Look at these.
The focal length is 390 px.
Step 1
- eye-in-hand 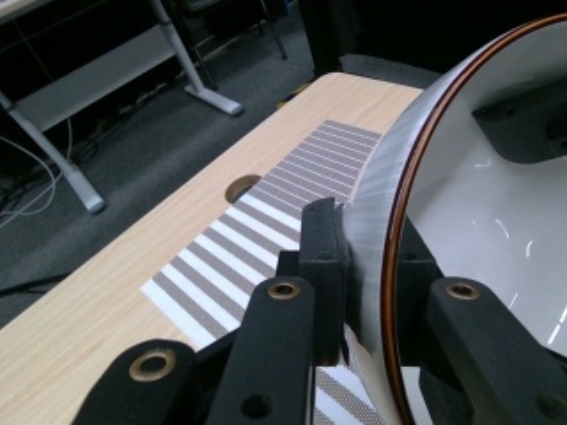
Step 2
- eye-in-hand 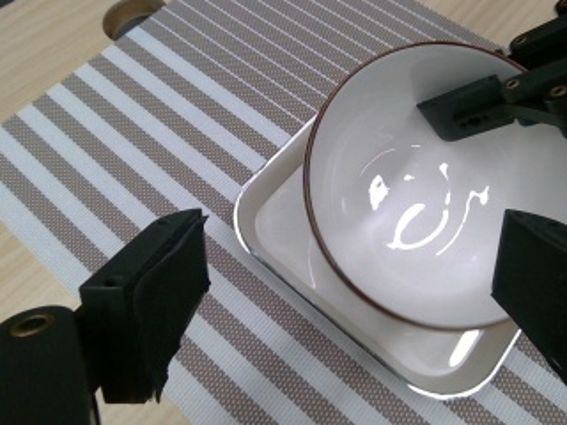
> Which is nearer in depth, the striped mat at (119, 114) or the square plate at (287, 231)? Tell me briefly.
The square plate is nearer.
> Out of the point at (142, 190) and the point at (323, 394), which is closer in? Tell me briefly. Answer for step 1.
Closer: the point at (323, 394)
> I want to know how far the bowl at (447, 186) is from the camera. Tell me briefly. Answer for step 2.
About 18cm.
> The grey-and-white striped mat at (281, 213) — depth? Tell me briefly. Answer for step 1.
41cm.
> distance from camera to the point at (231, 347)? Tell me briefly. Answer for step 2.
I'd say 20cm.
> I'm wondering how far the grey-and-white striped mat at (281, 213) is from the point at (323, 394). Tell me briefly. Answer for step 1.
19cm
